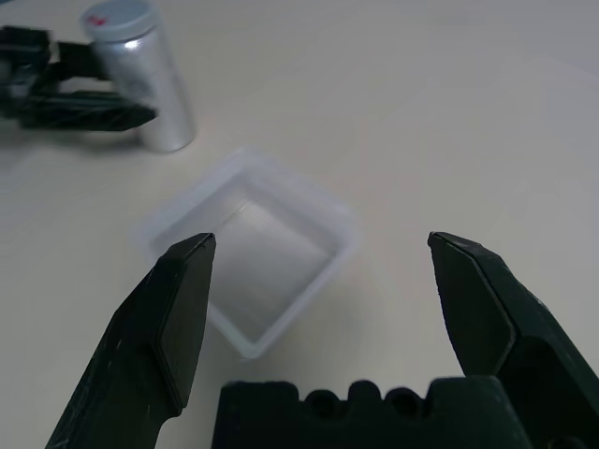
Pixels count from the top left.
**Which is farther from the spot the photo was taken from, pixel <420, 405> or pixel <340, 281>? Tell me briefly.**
pixel <340, 281>

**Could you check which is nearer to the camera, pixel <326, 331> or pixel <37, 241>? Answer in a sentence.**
Pixel <326, 331> sits closer.

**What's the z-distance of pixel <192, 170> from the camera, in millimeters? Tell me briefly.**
Looks like 329 mm.

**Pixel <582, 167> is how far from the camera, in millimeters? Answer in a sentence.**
The camera is 295 mm from pixel <582, 167>.

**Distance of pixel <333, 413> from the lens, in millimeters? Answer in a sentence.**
The depth is 61 mm.

